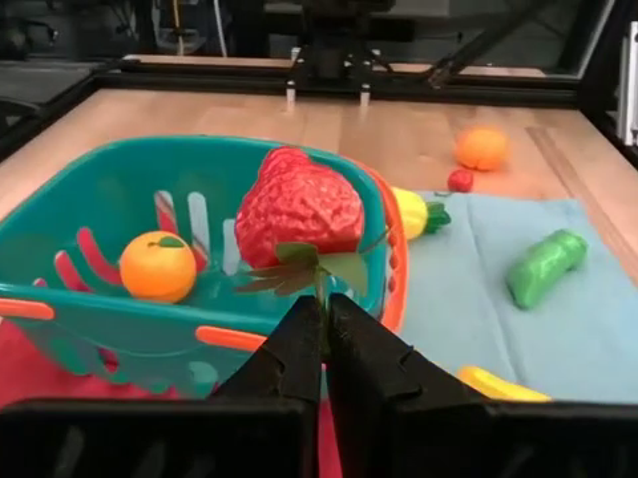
How far does the spot at pixel <84, 138> lie from the point of view of this shot? Measure in inches. Tell me briefly.
Answer: Around 20.5 inches.
How far from the camera would you say the spot at pixel <148, 231> is? Measure in inches. Tell me briefly.
Answer: Maybe 13.1 inches.
What's the z-distance of the spot at pixel <363, 341> from the camera? Measure in inches. Tell me briefly.
Answer: Somewhere near 3.1 inches.
Where along the depth axis is the spot at pixel <584, 259>, counting from the camera? Measure in inches. Tell me briefly.
Answer: Somewhere near 14.5 inches.
is the spot at pixel <368, 189> nearer to camera compared to the spot at pixel <255, 364>
Answer: Nope.
What's the distance from my viewpoint to the spot at pixel <617, 75>? Measure in inches. Tell me briefly.
Answer: The depth is 23.3 inches.
